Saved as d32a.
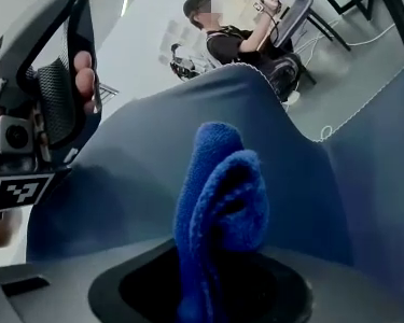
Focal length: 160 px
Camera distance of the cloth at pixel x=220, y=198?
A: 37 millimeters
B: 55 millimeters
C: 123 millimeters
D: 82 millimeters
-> D
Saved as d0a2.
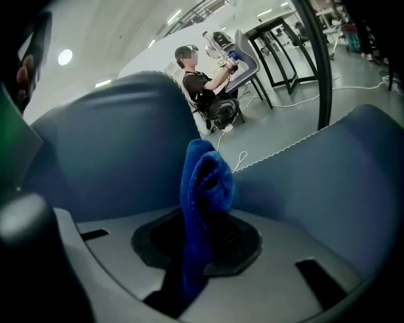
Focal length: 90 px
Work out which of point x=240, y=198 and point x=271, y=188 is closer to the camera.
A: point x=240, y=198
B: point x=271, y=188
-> B
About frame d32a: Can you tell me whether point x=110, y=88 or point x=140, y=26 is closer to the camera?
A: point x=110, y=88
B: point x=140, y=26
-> B
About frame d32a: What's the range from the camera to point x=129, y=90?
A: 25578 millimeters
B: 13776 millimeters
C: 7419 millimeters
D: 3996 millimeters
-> D
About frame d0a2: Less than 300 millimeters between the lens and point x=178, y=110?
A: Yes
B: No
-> A
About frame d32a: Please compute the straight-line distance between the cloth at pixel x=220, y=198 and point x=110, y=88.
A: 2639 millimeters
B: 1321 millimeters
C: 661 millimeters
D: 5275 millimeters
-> D
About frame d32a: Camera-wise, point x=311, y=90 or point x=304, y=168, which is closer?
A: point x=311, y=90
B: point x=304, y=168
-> B
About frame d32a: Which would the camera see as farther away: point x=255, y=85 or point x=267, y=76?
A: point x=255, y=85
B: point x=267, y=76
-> B
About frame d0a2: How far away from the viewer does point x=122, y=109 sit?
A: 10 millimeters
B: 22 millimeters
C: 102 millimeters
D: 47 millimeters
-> C
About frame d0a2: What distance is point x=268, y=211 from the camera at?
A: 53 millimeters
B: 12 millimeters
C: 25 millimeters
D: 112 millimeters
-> D
